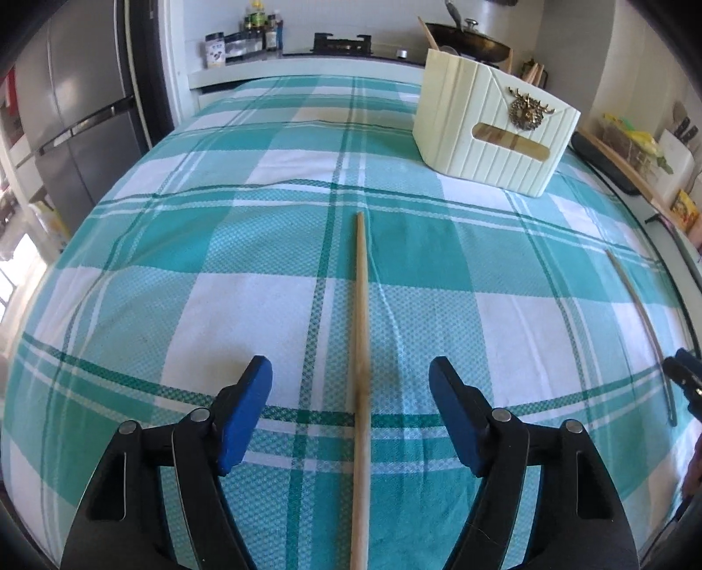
Estimate, in the real 3D scene, the distance from the surface at [509, 229] to the surface at [190, 230].
Options: 260mm | 405mm
260mm
Of the two, the surface at [255, 272] and the surface at [259, 482], which is closest to the camera?
Options: the surface at [259, 482] | the surface at [255, 272]
the surface at [259, 482]
How much distance lies between the surface at [361, 219] and the surface at [255, 272], point to point?
Options: 83mm | 54mm
83mm
Can you tell me which is farther away, the surface at [134, 162] or the surface at [307, 320]?
Options: the surface at [307, 320] | the surface at [134, 162]
the surface at [134, 162]
In terms of depth, which comes first from the camera: the surface at [509, 229] or the surface at [190, 230]?
Options: the surface at [509, 229] | the surface at [190, 230]
the surface at [190, 230]
Work out how far the surface at [361, 219] is from the camera's viewpoint.
Options: 111mm | 189mm
189mm
How distant is the surface at [259, 482] from the surface at [134, 162]?
Options: 636mm | 1412mm | 948mm
948mm
